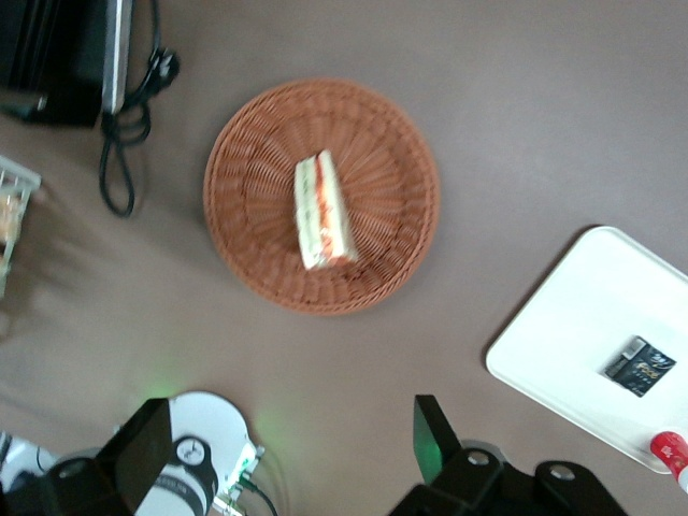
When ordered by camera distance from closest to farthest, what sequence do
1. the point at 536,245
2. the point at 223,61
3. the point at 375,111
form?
the point at 375,111, the point at 223,61, the point at 536,245

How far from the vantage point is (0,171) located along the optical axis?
1.884 ft

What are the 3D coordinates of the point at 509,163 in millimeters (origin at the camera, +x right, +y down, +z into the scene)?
(213, -131, 546)

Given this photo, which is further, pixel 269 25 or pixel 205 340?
pixel 205 340

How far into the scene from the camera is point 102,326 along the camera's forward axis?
651 mm

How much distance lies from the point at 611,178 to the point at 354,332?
40.8 centimetres

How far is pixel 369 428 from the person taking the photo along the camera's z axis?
67.6 centimetres

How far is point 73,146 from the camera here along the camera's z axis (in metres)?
0.572

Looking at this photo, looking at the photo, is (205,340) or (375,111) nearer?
(375,111)

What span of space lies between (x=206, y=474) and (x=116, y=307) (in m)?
0.284

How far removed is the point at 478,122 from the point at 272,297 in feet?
1.157

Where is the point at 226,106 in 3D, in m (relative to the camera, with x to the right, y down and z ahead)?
(-0.158, -0.206, 0.545)

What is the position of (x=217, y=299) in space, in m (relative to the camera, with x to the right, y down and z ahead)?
(-0.194, 0.054, 0.626)

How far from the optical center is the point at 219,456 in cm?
62.6

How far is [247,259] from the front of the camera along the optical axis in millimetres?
566

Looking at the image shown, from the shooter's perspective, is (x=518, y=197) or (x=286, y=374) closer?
(x=518, y=197)

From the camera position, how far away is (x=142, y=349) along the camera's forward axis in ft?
2.161

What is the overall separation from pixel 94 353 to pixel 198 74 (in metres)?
0.462

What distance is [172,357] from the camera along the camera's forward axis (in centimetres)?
65.9

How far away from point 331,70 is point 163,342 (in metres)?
0.473

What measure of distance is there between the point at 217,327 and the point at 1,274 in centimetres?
31.8

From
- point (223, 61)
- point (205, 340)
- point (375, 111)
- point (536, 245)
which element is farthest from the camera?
point (205, 340)

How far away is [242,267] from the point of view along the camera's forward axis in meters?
0.557
